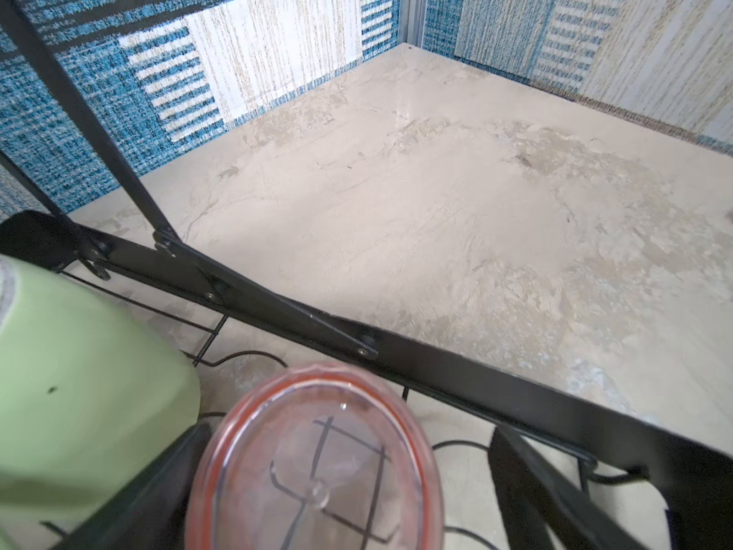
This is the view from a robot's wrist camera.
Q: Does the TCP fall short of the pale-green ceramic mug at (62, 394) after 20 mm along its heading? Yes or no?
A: no
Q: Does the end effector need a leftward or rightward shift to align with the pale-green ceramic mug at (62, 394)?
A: Should be left.
